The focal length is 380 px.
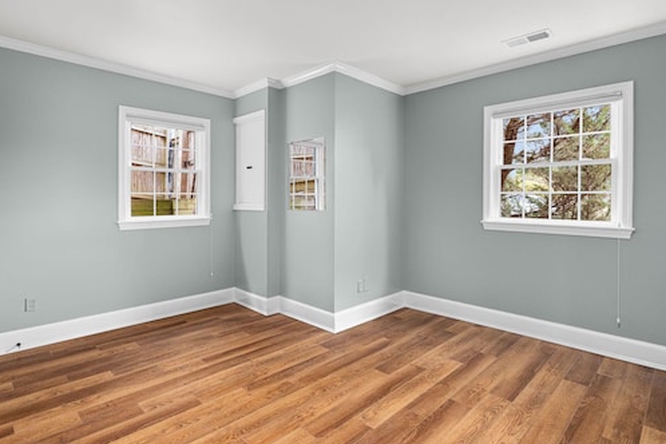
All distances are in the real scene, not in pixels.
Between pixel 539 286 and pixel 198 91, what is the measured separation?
420 centimetres

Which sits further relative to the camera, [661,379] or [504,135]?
[504,135]

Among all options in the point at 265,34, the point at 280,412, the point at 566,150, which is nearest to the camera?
the point at 280,412

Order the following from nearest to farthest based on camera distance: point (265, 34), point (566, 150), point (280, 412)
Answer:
point (280, 412), point (265, 34), point (566, 150)

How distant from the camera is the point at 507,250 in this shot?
4.13m

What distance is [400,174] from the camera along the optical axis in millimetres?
4827

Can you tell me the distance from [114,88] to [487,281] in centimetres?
435

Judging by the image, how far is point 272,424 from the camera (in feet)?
7.70

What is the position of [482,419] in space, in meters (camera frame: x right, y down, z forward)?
(0.90, 1.20, 2.53)

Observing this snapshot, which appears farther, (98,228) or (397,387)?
(98,228)

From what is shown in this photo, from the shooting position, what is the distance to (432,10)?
2818 millimetres

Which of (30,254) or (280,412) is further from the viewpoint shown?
(30,254)

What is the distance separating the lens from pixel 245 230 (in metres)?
4.72

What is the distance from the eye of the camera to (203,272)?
14.9ft

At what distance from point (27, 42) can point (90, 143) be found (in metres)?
0.98

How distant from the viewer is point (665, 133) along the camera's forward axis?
3.25 meters

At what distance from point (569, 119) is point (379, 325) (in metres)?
2.72

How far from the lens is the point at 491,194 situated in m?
4.22

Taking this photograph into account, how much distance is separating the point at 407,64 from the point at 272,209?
2137 millimetres

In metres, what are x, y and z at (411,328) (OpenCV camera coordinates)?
(0.78, 1.09, 4.15)

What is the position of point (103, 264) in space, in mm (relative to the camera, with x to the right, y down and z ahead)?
(-2310, 422, 3675)

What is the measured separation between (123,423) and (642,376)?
3.68m

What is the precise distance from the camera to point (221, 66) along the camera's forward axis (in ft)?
12.4
